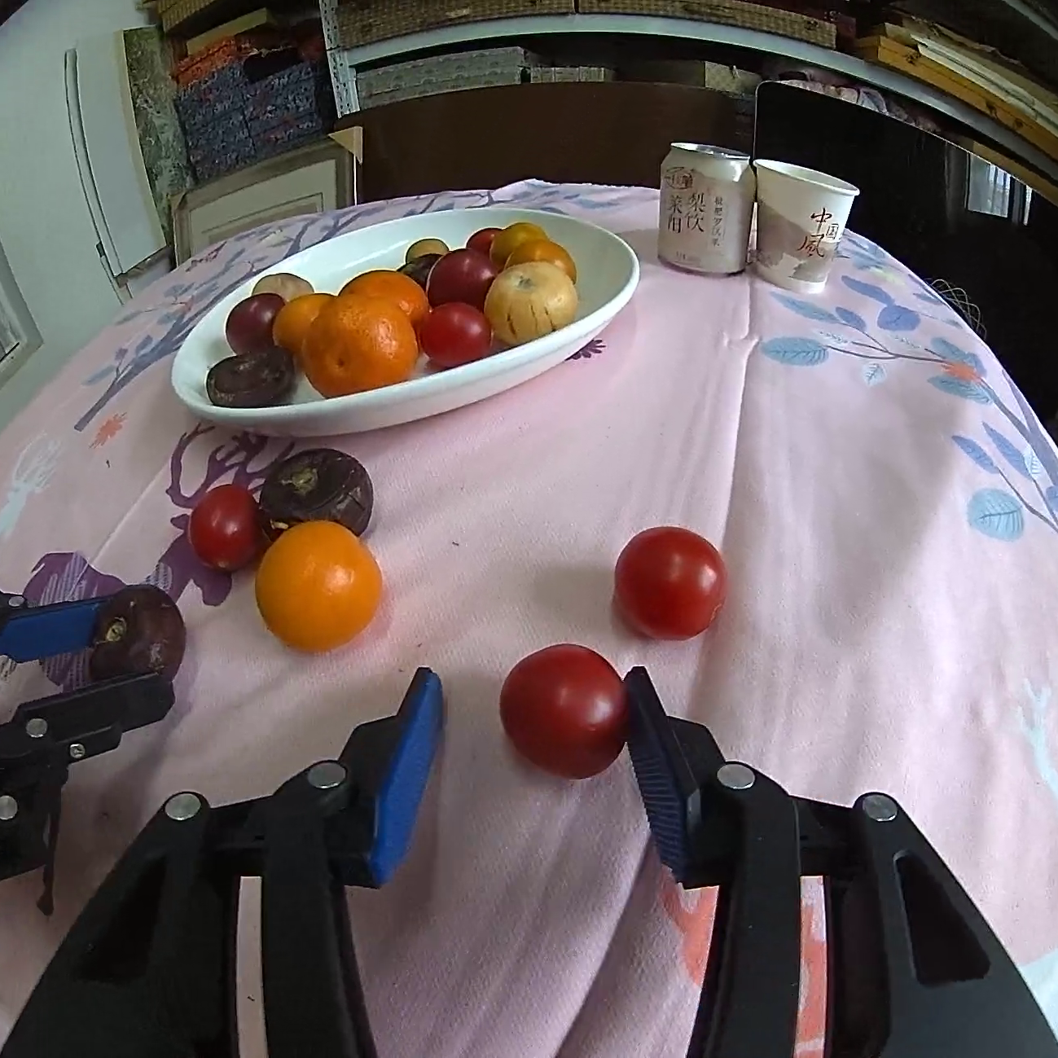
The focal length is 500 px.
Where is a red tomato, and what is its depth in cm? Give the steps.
Pixel: (564, 710)
Edge pixels: (500, 711), (627, 711)
Size in pixels = 627 − 500 = 127 px
Actual size ≈ 2.8 cm
Distance = focal length × actual size / size in pixels = 500 × 2.8 / 127 = 11.0 cm
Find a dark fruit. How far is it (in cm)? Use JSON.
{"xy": [138, 622], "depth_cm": 11.9}
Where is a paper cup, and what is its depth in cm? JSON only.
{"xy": [804, 207], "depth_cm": 21.8}
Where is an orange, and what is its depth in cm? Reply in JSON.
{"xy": [315, 581], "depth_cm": 12.1}
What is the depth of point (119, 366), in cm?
30.0
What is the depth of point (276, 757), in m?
0.12
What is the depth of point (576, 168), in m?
0.82
